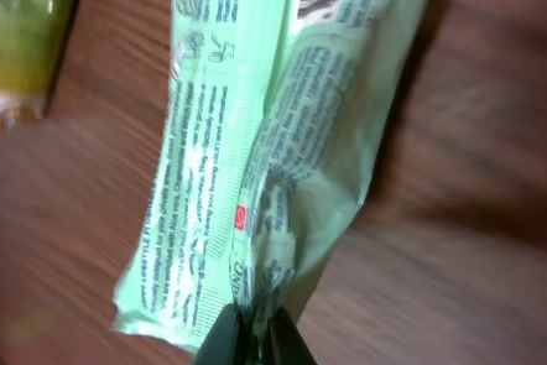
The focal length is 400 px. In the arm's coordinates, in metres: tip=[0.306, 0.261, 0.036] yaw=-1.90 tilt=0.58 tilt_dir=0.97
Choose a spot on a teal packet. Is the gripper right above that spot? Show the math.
Teal packet: at (295, 30)
Going straight down, the gripper lands at: (328, 255)
Offset right in the image ≈ -0.002 m
Offset up in the image ≈ 0.068 m
Image right, in the arm's axes = (cos(yaw), sin(yaw)) = (cos(-1.90), sin(-1.90)) = (-0.323, -0.946)
Image up, in the arm's axes = (-sin(yaw), cos(yaw)) = (0.946, -0.323)
Move = offset right * image right + offset up * image up = -0.002 * (-0.323, -0.946) + 0.068 * (0.946, -0.323) = (0.065, -0.020) m
New position = tip + move = (0.306, 0.261) + (0.065, -0.020) = (0.371, 0.241) m
Distance to move = sqrt(0.065^2 + (-0.020)^2) = 0.068 m
Lined up (within 0.02 m)? 0.068 >= 0.02, so no
